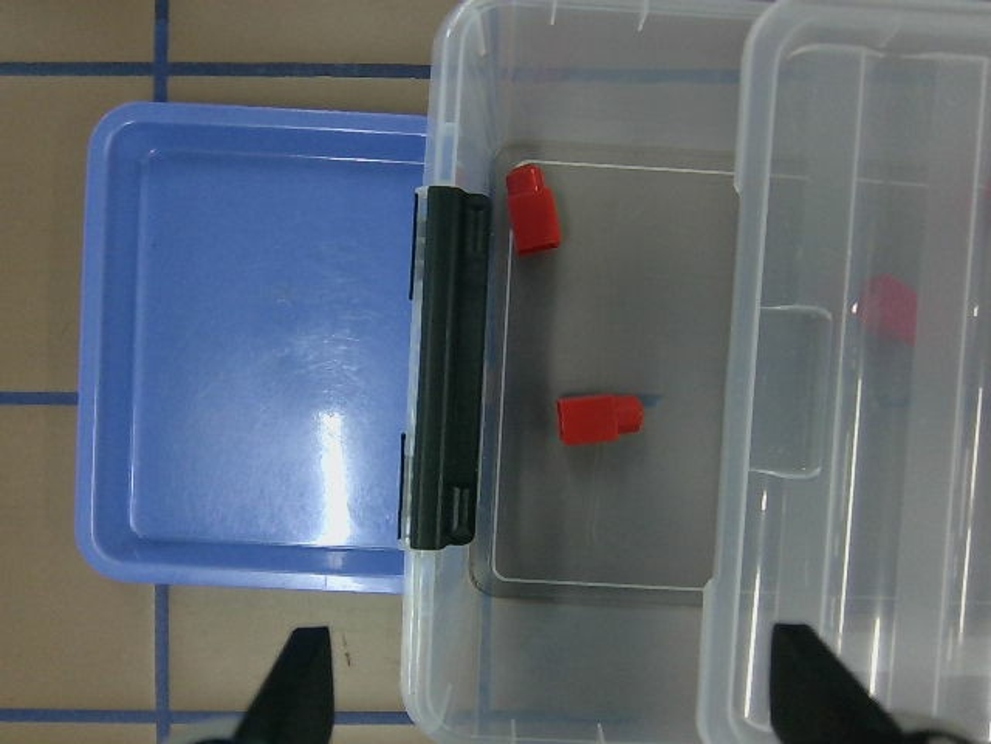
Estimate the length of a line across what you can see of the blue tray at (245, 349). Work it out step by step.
True size ≈ 33.2 cm
Edges: (234, 582), (258, 109)
Apparent size = √((258 - 234)² + (582 - 109)²) = 474 px
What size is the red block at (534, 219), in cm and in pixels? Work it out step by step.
True size ≈ 6.0 cm
Edges: (524, 165), (540, 250)
Apparent size = √((540 - 524)² + (250 - 165)²) = 86 px
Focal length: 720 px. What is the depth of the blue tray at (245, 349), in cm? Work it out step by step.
Distance = focal length × true size / apparent size = 720 × 33.2 / 474 = 50.4 cm
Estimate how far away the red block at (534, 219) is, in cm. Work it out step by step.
Distance = focal length × true size / apparent size = 720 × 6.0 / 86 = 50.2 cm
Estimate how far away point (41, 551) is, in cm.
52.5
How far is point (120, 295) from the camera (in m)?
0.509
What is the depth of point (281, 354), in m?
0.522
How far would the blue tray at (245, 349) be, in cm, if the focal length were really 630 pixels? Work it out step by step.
Distance = focal length × true size / apparent size = 630 × 33.2 / 474 = 44.1 cm
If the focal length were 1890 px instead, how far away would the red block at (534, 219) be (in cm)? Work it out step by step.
Distance = focal length × true size / apparent size = 1890 × 6.0 / 86 = 131.9 cm
